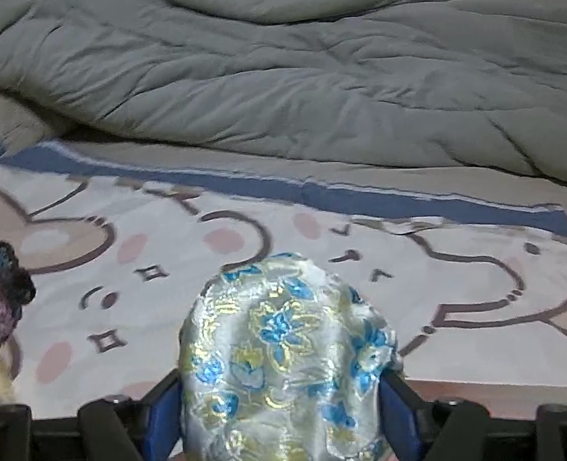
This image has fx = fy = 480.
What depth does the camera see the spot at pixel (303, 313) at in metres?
0.137
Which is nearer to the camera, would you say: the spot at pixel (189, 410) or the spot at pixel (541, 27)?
spot at pixel (189, 410)
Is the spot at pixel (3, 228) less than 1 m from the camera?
Yes.
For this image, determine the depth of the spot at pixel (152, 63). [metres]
0.765
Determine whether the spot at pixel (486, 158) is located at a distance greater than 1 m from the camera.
No.
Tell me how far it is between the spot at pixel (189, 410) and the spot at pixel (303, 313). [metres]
0.043
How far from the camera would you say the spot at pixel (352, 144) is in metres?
0.769
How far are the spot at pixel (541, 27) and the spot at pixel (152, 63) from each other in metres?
0.847
